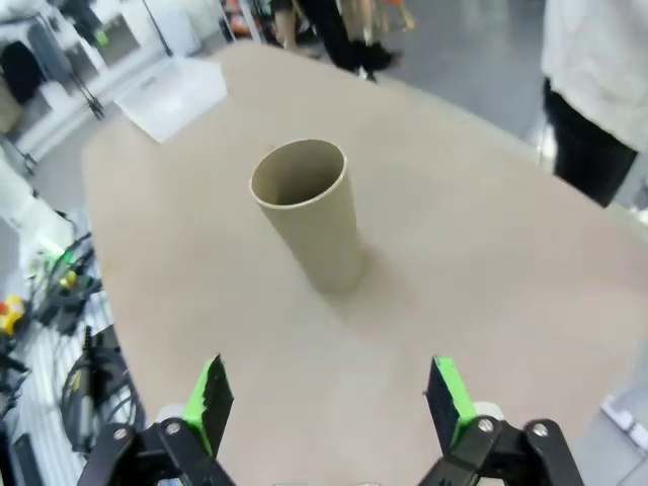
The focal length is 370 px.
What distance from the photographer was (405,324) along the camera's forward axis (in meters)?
0.367

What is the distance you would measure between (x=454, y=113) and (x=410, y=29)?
126.9cm

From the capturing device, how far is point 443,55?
2196mm

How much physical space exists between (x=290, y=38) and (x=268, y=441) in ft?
8.242

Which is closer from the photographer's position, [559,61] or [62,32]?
[559,61]

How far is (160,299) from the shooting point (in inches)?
18.19

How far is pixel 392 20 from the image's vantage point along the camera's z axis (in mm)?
2686

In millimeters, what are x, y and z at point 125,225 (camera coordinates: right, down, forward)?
(-352, -56, 574)

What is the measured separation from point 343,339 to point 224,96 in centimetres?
61.7

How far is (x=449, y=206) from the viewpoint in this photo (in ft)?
1.433

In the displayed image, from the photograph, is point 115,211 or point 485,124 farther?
point 485,124

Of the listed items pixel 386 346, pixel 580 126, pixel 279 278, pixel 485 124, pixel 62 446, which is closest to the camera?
pixel 386 346

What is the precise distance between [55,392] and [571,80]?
125.1 cm

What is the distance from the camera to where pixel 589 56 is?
1.591 feet

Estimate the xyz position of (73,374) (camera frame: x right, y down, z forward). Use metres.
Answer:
(-0.490, 0.227, 0.566)

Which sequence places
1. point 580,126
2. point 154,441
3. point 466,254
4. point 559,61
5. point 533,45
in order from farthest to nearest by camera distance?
point 533,45
point 580,126
point 559,61
point 466,254
point 154,441

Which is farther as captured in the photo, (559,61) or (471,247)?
(559,61)

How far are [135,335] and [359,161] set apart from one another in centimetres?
39.7

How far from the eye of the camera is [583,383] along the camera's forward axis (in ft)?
0.923

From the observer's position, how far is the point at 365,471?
29.4cm

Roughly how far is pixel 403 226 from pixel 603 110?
53.5cm

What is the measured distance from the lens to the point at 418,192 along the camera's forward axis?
459mm

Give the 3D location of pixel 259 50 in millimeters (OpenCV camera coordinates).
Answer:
(-176, -547, 853)
